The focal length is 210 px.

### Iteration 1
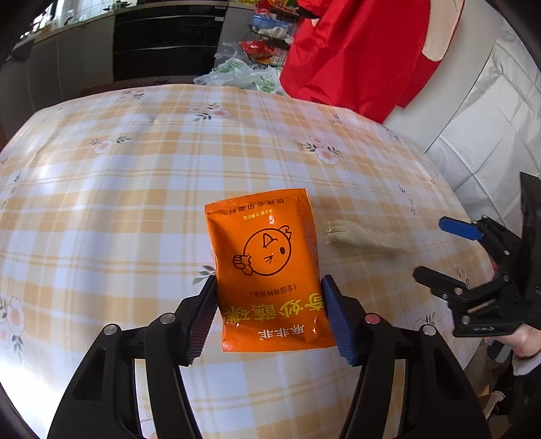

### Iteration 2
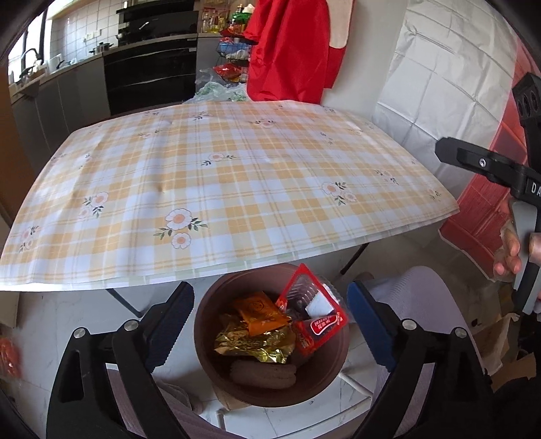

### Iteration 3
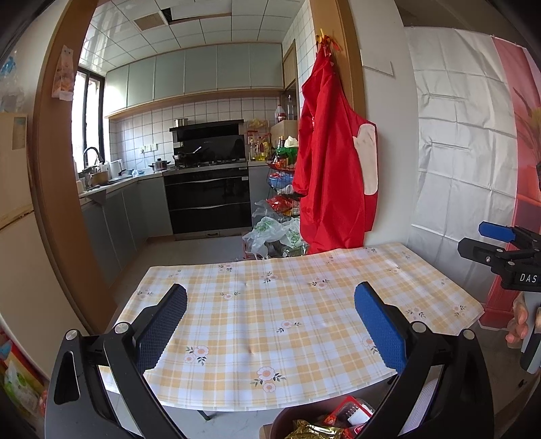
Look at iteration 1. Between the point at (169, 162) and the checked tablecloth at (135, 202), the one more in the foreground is the checked tablecloth at (135, 202).
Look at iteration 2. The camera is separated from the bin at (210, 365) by 24.7 cm.
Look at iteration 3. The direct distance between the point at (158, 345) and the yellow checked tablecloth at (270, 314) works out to 52.0 cm.
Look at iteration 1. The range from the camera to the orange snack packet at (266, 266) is 11.2 cm.
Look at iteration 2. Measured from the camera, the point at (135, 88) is 131.2 cm away.
